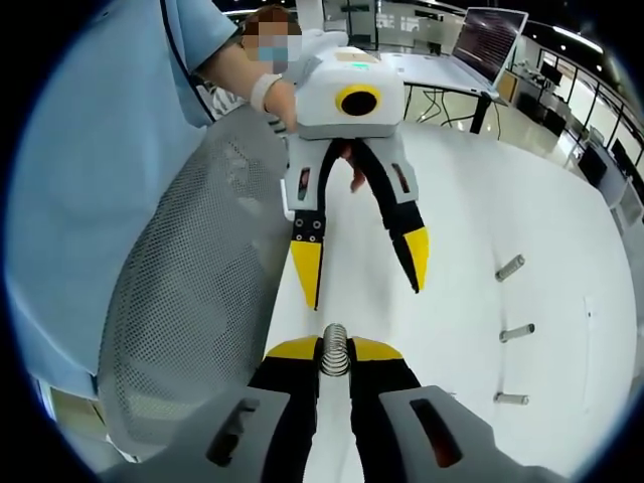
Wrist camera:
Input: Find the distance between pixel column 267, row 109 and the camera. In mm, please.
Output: 188
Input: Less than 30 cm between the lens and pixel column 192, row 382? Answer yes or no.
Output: Yes.
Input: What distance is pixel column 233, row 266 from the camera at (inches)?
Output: 9.5
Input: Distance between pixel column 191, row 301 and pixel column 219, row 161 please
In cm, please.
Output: 16.7
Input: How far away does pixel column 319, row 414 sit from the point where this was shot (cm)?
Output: 17.8
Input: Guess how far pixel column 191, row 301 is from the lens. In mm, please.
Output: 188
